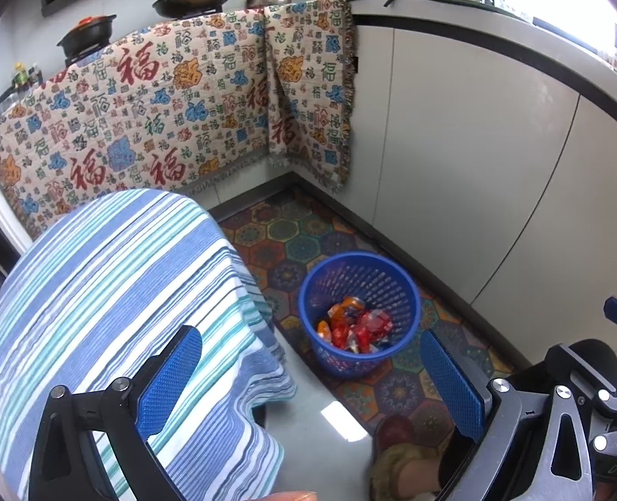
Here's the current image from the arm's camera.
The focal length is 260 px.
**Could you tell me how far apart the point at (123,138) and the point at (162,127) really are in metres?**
0.126 m.

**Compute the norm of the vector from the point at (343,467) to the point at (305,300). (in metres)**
0.441 m.

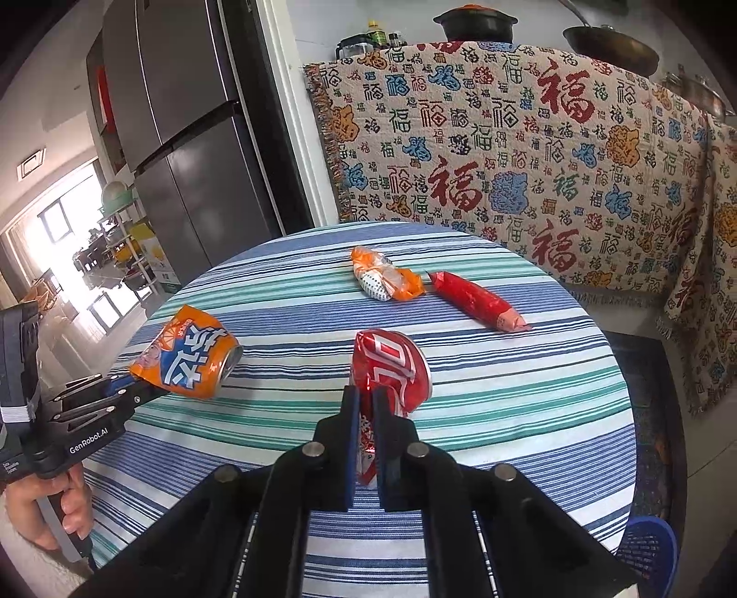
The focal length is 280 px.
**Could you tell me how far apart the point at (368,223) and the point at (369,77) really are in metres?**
0.325 m.

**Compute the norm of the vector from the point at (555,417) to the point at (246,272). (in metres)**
0.452 m.

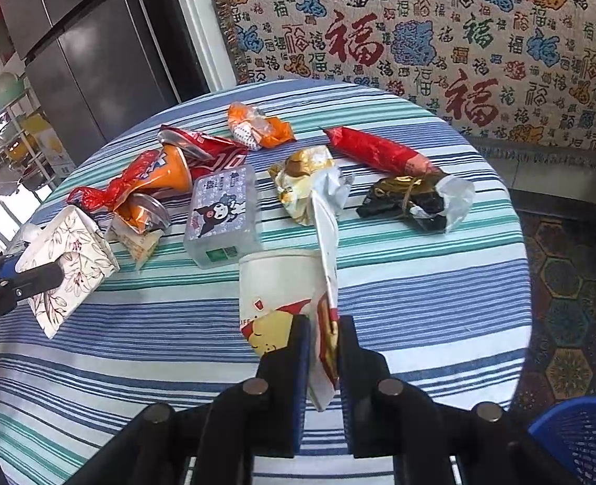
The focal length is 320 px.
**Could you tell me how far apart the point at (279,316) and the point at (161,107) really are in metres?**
0.842 m.

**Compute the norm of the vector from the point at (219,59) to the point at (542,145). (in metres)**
0.762 m.

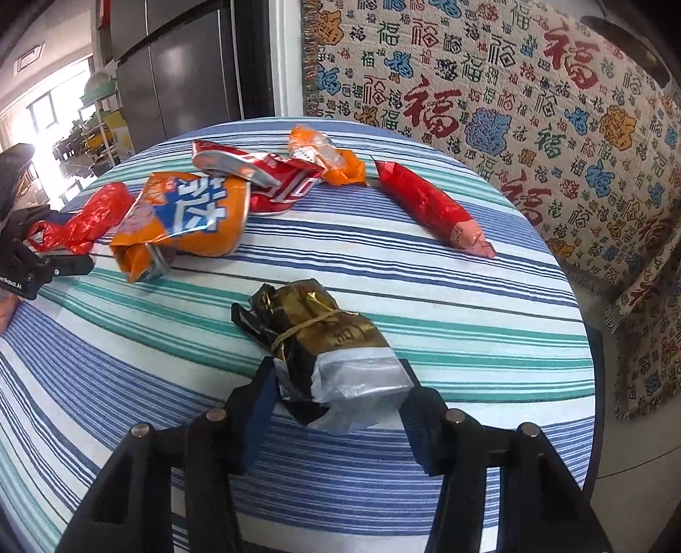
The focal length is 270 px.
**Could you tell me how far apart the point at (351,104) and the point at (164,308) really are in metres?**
0.550 m.

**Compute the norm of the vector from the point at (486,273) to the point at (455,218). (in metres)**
0.044 m.

